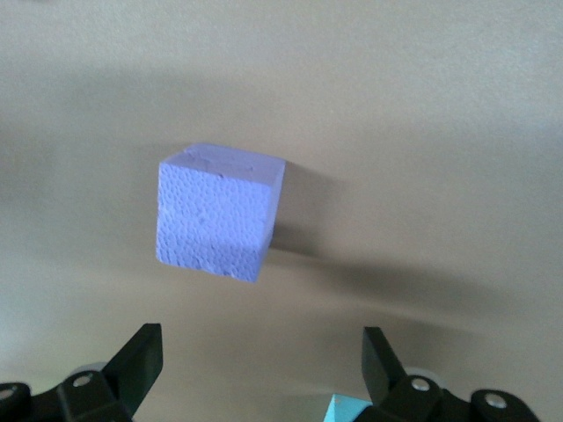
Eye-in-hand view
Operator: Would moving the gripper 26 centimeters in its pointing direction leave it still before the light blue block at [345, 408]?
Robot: no
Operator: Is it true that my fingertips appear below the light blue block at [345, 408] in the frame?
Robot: no
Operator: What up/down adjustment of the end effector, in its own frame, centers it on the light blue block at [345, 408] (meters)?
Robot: 0.115 meters down
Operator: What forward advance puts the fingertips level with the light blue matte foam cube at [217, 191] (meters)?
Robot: 0.013 meters
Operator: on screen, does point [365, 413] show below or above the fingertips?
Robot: below
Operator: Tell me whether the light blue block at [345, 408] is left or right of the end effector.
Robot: right
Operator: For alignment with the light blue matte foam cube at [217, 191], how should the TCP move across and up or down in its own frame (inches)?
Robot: 0.9 inches to the left and 2.9 inches up
